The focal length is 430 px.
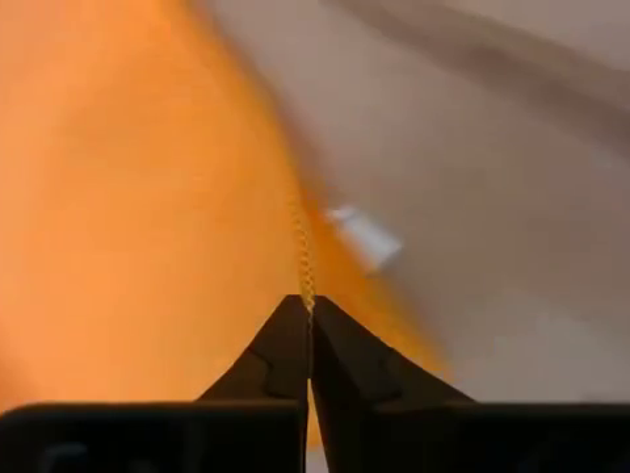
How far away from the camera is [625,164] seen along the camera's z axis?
0.339 ft

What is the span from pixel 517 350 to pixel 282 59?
103 millimetres

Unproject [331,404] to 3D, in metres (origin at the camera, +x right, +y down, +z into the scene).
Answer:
(0.003, 0.032, 0.082)

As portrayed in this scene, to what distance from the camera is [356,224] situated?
125 millimetres

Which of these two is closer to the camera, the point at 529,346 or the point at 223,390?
the point at 223,390

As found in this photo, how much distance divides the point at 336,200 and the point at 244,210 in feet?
0.10

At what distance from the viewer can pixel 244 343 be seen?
0.469ft

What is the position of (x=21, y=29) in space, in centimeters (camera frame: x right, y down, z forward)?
(-11.0, -7.8, 14.9)

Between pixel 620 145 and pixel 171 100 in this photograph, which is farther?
pixel 171 100

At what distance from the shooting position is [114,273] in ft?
0.51

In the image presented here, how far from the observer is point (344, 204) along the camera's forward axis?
4.90 inches

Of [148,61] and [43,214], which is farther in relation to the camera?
[43,214]

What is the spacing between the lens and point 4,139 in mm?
162

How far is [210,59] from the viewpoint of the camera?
0.13m

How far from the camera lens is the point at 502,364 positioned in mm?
120

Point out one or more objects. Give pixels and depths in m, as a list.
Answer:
- small white tag (361, 237): 0.125 m

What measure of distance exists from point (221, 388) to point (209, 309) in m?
0.09

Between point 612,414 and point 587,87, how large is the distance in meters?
0.09
